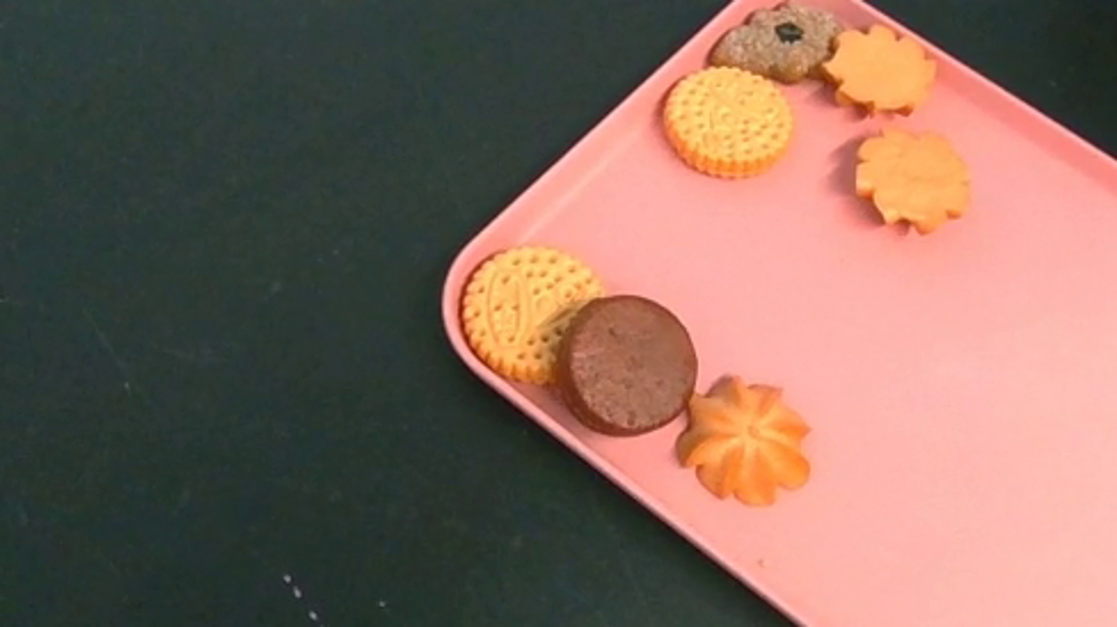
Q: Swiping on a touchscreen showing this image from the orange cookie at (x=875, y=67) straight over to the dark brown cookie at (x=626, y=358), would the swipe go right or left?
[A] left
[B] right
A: A
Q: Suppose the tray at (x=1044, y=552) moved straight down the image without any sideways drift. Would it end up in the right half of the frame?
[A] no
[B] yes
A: B
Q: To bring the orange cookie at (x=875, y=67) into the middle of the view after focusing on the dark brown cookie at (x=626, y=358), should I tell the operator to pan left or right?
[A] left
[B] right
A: B
